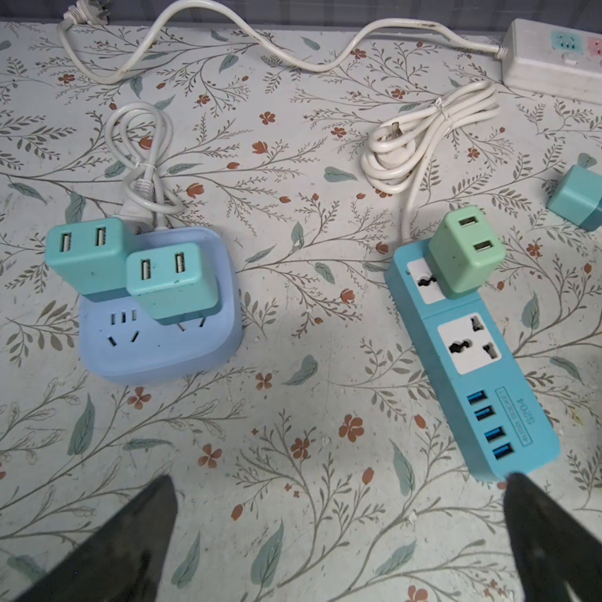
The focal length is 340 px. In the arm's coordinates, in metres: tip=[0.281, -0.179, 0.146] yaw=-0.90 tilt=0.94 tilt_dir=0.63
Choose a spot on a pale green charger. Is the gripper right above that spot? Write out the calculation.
Pale green charger: at (465, 256)
Spot straight below the gripper: (323, 492)
Gap right in the picture ≈ 0.082 m
Gap up in the picture ≈ 0.118 m
Picture right, in the arm's axes = (cos(yaw), sin(yaw)) = (cos(-0.90), sin(-0.90)) = (0.622, -0.783)
Picture up, in the arm's axes = (-sin(yaw), cos(yaw)) = (0.783, 0.622)
Move = gap right × picture right + gap up × picture up = 0.082 × (0.622, -0.783) + 0.118 × (0.783, 0.622) = (0.143, 0.009) m
New position = tip + move = (0.281, -0.179) + (0.143, 0.009) = (0.424, -0.170) m
Length of the move = √(0.143² + 0.009²) = 0.143 m
Lined up (within 0.02 m)? 0.143 ≥ 0.02, so no
